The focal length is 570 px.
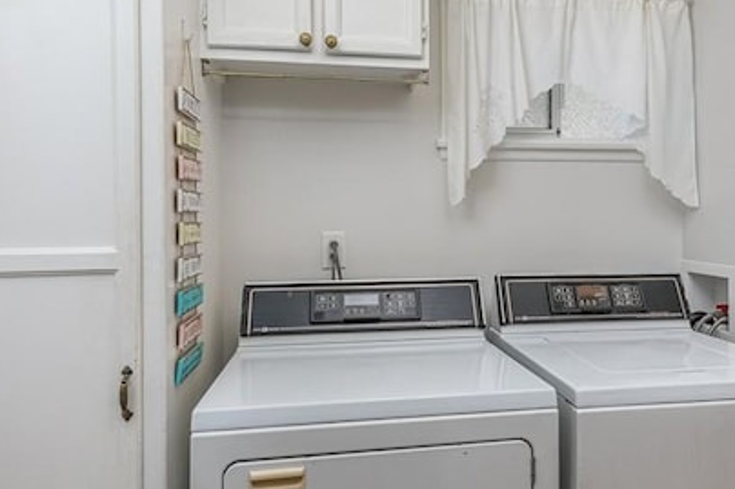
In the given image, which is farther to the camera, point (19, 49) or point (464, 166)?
point (464, 166)

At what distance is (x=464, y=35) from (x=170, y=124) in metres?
1.09

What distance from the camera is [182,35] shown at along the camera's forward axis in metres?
1.51

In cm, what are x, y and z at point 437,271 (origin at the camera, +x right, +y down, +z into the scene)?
(26, 10, 208)

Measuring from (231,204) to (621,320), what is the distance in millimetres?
1383

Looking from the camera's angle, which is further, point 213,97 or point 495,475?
point 213,97

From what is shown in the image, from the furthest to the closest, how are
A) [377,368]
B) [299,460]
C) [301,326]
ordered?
[301,326] → [377,368] → [299,460]

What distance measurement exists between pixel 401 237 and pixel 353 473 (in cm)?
103

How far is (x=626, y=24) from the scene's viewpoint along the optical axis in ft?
6.57

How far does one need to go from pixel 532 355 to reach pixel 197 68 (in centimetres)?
123

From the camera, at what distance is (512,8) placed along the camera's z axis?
197 centimetres

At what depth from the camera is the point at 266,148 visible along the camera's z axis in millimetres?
2025

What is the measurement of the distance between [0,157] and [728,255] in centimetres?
208

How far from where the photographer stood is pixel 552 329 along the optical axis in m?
1.86

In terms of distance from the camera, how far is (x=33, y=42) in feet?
4.15

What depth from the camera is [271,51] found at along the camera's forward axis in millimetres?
1690

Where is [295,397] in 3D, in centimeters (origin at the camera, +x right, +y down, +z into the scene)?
(-15, 33, 125)

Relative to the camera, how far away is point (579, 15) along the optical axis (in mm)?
2011

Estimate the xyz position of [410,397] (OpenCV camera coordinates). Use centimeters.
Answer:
(10, 33, 123)

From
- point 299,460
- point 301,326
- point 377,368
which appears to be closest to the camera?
point 299,460

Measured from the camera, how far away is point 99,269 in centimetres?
129

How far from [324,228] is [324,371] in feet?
2.24

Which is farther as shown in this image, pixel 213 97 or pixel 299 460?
pixel 213 97
